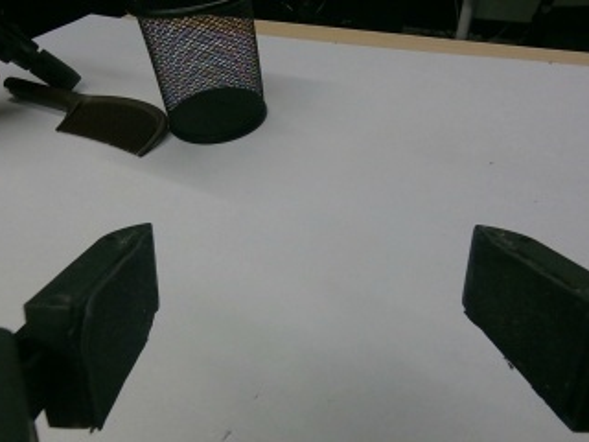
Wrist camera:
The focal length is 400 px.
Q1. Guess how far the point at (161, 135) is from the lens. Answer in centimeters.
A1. approximately 32 cm

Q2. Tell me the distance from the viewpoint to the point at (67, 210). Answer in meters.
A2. approximately 0.26 m

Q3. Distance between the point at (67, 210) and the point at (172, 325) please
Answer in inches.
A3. approximately 5 in

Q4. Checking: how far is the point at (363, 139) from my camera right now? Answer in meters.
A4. approximately 0.30 m

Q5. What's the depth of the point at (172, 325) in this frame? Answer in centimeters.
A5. approximately 20 cm

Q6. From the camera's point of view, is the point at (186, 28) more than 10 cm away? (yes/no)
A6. yes

